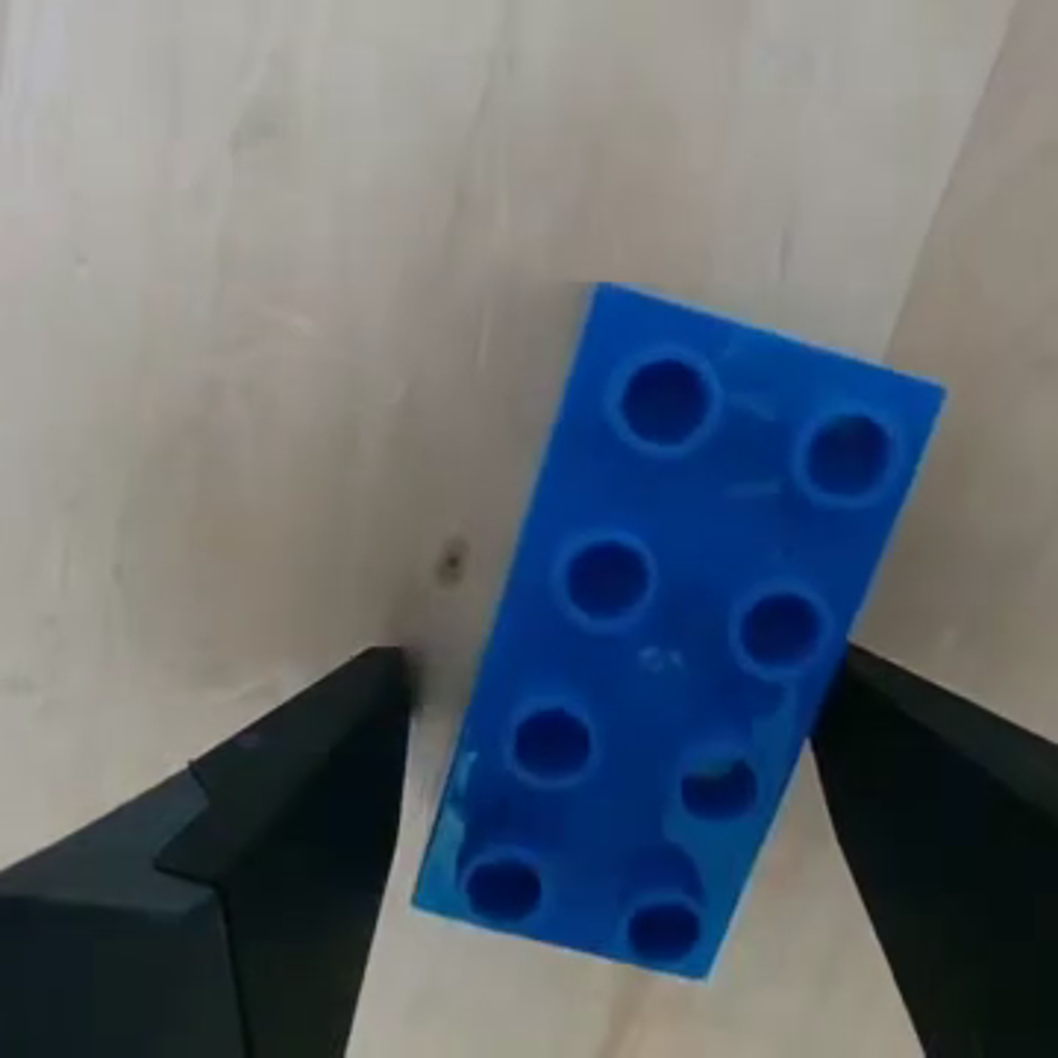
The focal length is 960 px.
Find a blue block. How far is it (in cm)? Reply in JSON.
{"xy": [736, 439], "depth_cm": 8.0}
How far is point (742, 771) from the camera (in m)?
0.089
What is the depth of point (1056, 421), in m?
0.100
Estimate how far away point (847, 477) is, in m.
0.081
